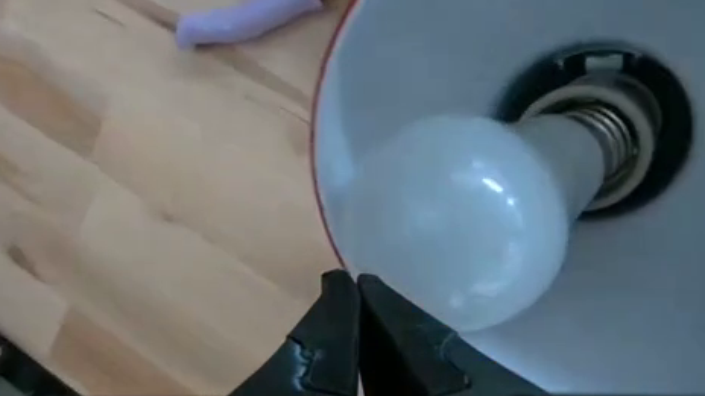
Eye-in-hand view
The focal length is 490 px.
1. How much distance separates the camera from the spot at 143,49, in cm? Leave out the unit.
26.2
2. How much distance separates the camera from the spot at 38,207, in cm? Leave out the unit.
28.8
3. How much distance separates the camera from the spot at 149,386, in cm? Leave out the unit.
28.5
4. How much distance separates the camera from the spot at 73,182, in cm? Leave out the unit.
28.1
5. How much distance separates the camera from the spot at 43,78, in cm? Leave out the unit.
27.7
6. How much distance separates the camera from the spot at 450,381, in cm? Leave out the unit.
6.3
